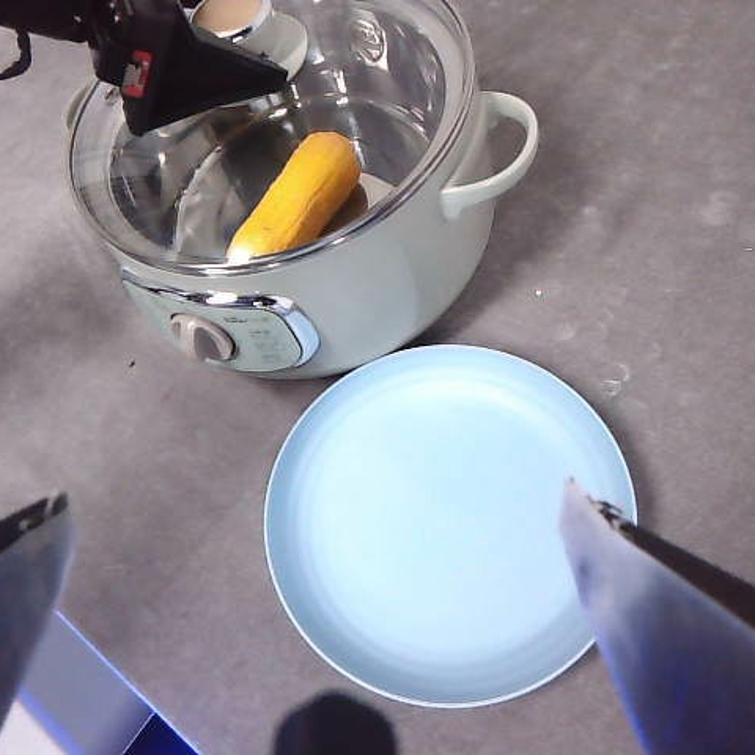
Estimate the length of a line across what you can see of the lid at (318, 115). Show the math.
Physical span ≈ 23.0 cm
Opposite edges: (90, 222), (470, 46)
Span in the image = √((470 − 90)² + (222 − 46)²) = 419 px
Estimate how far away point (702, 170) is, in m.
0.469
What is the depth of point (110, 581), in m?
0.442
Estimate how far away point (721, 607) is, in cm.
7.3
